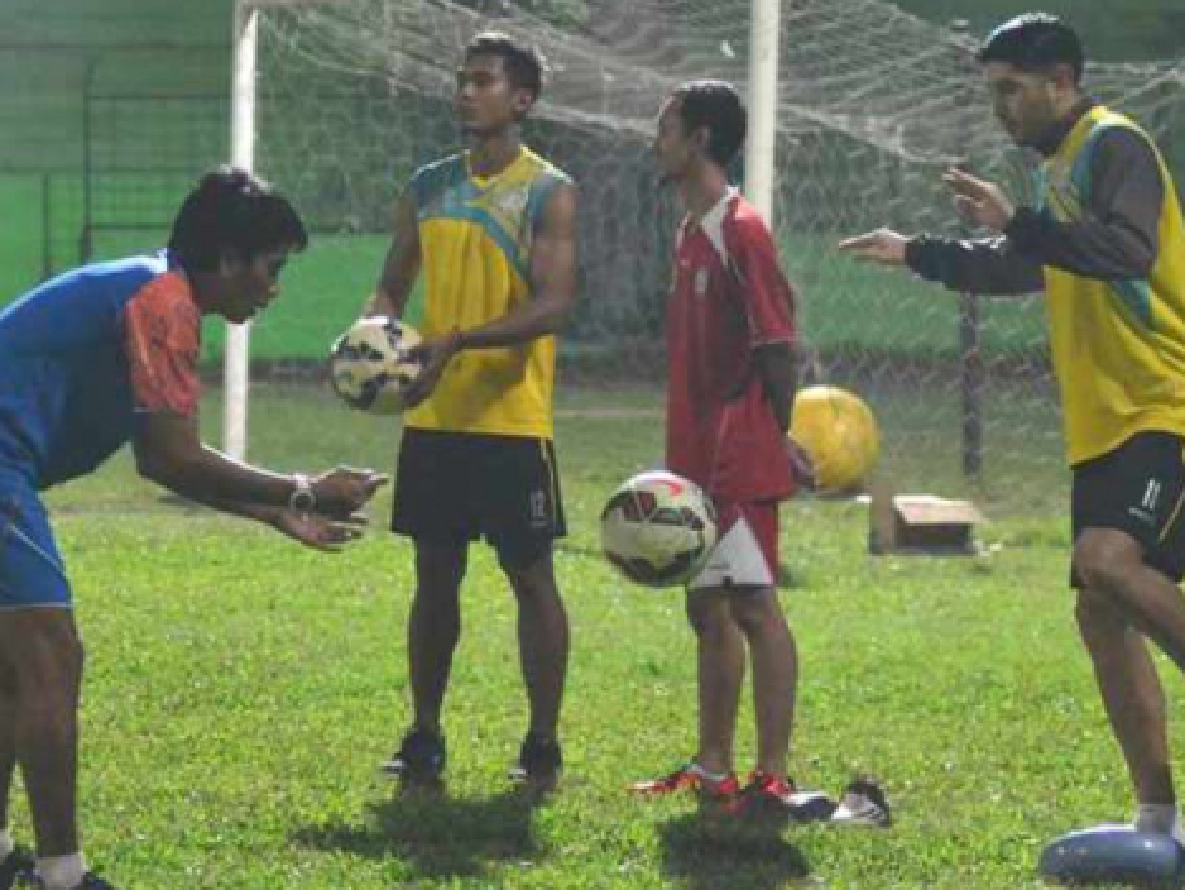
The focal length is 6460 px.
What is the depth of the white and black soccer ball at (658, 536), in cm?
1621.9
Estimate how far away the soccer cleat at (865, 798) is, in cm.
1601.6
